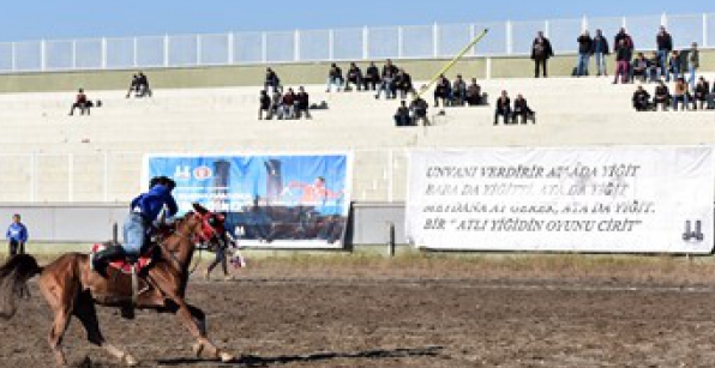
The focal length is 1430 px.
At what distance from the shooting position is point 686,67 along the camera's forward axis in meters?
47.1

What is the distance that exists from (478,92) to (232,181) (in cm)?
953

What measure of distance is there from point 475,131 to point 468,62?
8172 millimetres

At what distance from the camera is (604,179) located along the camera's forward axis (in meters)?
37.2

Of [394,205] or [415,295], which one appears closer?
[415,295]

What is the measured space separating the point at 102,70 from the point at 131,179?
1583 centimetres

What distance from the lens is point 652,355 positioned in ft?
59.2

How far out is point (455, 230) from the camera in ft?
127

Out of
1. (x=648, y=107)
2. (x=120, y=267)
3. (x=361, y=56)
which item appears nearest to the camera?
(x=120, y=267)

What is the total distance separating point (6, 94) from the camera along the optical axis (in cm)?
5914

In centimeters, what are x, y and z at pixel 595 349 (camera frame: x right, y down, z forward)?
(313, 218, 1872)

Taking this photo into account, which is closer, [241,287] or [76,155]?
[241,287]

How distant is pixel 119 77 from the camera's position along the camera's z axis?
58.5 meters

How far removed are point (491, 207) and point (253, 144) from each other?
38.3 ft

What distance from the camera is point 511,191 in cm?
3836

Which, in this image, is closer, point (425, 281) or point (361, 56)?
point (425, 281)

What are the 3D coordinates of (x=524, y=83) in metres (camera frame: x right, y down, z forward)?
(5.67, -3.42, 48.33)

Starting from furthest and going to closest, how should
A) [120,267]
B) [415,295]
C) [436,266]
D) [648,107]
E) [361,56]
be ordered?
[361,56] → [648,107] → [436,266] → [415,295] → [120,267]

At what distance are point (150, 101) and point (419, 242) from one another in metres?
17.7

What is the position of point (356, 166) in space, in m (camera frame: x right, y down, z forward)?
(-0.02, -0.52, 40.98)

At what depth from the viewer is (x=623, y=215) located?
36.7 m

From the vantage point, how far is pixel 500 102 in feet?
146

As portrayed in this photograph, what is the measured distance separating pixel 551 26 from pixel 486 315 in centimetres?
2910
